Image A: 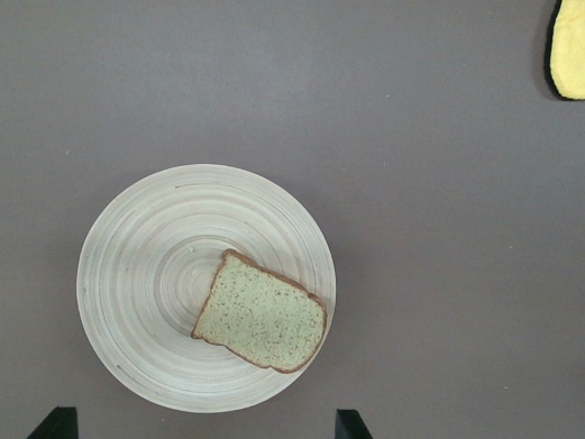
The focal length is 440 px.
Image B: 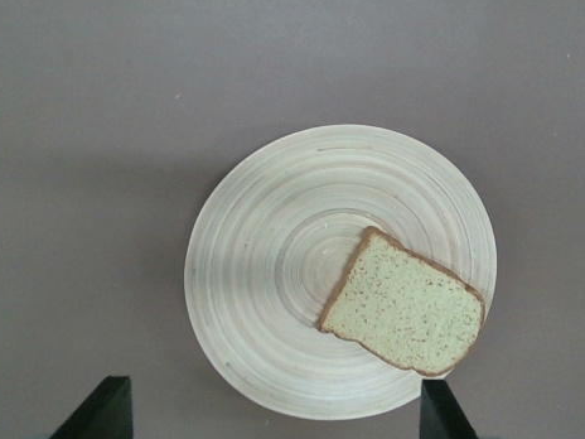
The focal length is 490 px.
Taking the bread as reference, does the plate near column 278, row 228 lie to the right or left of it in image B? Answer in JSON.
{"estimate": "left"}
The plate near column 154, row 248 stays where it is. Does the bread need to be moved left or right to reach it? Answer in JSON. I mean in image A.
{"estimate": "left"}
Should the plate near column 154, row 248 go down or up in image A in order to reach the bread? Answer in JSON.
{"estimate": "down"}
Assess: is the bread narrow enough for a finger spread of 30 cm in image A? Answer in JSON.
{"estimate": true}
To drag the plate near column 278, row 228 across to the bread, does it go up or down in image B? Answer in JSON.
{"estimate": "down"}
